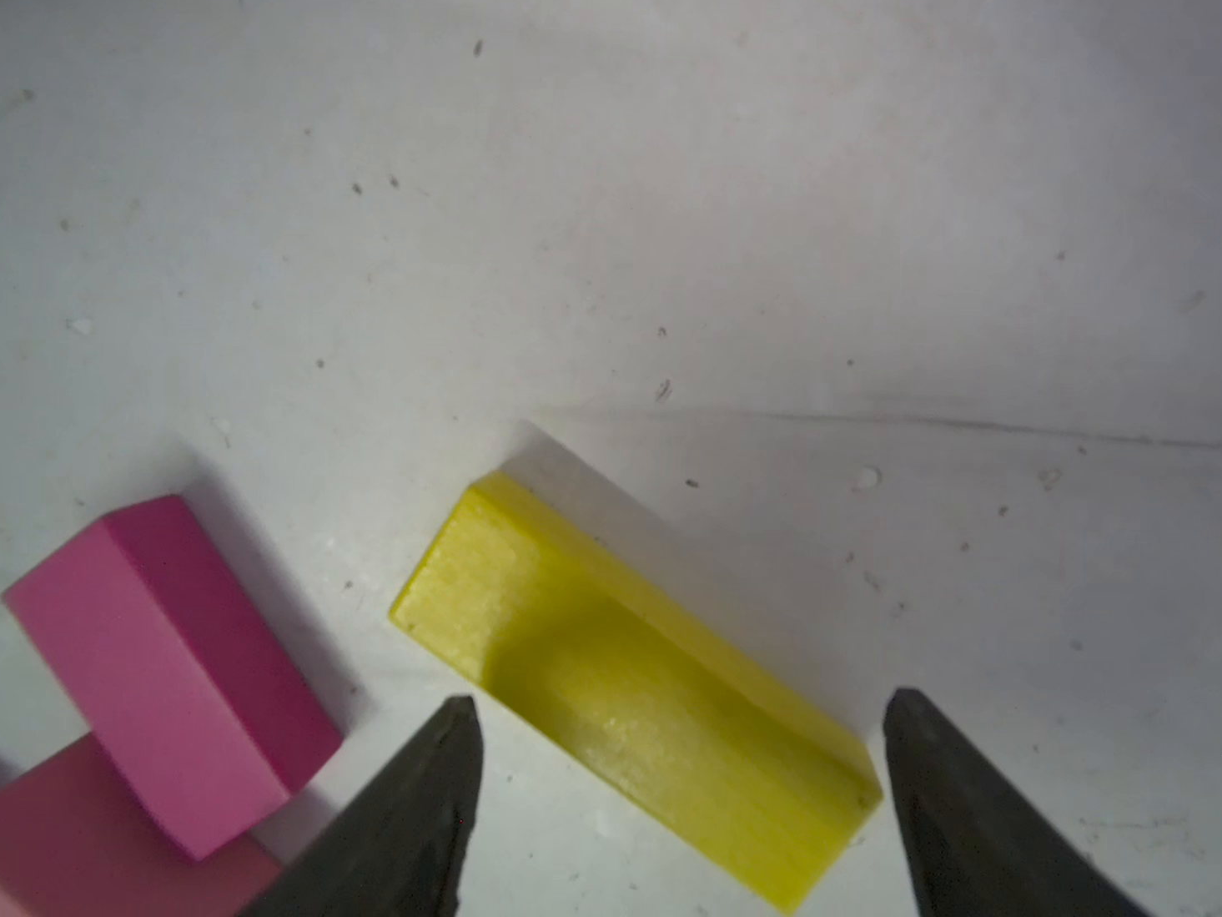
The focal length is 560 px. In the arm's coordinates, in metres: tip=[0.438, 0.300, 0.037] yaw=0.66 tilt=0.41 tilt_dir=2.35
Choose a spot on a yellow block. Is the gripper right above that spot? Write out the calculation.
Yellow block: at (631, 679)
Spot straight below the gripper: (681, 713)
Error right in the picture ≈ -0.009 m
Error up in the picture ≈ 0.005 m
Picture right, in the arm's axes = (cos(yaw), sin(yaw)) = (cos(0.66), sin(0.66)) = (0.790, 0.613)
Picture up, in the arm's axes = (-sin(yaw), cos(yaw)) = (-0.613, 0.790)
Move = error right × picture right + error up × picture up = -0.009 × (0.790, 0.613) + 0.005 × (-0.613, 0.790) = (-0.010, -0.002) m
Target = tip + move = (0.438, 0.300) + (-0.010, -0.002) = (0.428, 0.298) m
Length of the move = √((-0.010)² + (-0.002)²) = 0.010 m
Lined up (within 0.02 m)? 0.010 < 0.02, so yes
